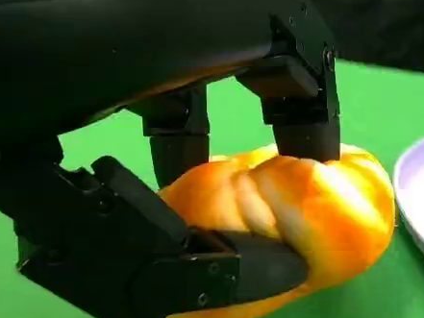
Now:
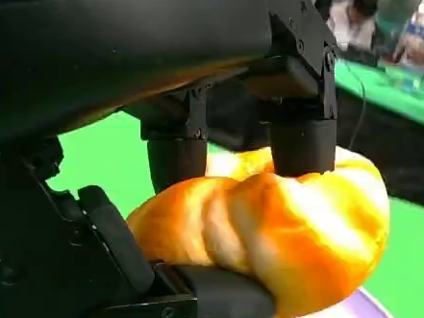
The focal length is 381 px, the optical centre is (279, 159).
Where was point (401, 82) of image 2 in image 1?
out of view
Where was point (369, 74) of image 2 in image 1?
out of view
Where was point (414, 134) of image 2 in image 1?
out of view
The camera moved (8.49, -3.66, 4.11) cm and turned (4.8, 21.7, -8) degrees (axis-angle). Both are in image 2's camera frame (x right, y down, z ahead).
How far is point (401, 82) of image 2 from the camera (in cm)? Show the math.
Match in image 1: out of view, so can't triangulate
Depth by eye ≈ 105.1 cm
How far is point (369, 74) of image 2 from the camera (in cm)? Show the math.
Match in image 1: out of view, so can't triangulate
Depth by eye ≈ 104.7 cm
